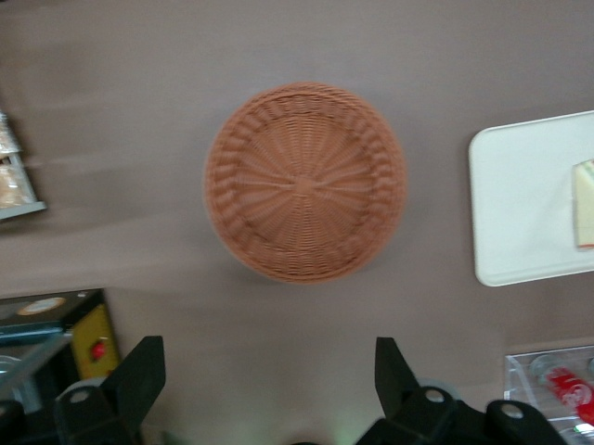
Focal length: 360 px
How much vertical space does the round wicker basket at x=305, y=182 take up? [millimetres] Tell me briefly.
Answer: It's 59 millimeters tall.
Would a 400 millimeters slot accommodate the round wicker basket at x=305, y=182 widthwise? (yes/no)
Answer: Yes.
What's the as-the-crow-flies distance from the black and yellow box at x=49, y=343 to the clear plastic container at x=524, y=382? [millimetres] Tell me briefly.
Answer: I get 779 millimeters.
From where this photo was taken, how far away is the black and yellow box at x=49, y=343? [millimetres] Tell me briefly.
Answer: The camera is 476 millimeters from the black and yellow box at x=49, y=343.
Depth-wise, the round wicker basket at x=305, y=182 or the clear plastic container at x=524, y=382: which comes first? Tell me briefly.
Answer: It's the round wicker basket.
